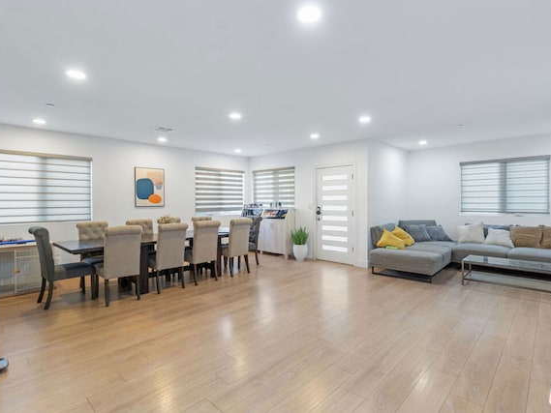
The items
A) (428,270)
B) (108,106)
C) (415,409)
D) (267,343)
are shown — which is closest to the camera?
(415,409)

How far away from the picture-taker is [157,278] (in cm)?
428

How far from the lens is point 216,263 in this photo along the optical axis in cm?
507

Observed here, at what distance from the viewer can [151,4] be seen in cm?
185

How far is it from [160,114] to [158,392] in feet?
11.1

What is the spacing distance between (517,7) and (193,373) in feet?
10.8

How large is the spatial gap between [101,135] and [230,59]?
398 cm

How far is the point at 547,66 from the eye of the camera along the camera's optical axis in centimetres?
256

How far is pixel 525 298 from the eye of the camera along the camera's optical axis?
12.4 feet

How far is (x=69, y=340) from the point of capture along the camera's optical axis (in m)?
2.85

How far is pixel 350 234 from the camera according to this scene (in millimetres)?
5924

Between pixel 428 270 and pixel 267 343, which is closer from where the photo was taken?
pixel 267 343

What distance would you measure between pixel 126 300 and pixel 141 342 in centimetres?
140

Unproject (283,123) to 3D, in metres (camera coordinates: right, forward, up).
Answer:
(0.13, 4.61, 1.28)

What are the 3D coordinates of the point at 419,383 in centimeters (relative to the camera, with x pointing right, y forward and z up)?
(101, 207, -124)

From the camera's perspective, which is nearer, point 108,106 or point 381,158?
point 108,106

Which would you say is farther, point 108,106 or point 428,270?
point 428,270

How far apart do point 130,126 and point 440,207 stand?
620 centimetres

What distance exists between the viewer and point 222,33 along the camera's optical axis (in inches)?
85.1

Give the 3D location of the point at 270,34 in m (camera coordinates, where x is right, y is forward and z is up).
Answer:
(-0.03, 2.16, 1.24)

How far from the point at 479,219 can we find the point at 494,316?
3.34 metres

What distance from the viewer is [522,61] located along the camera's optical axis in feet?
8.17

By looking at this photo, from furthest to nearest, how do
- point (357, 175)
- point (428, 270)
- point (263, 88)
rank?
point (357, 175) > point (428, 270) > point (263, 88)
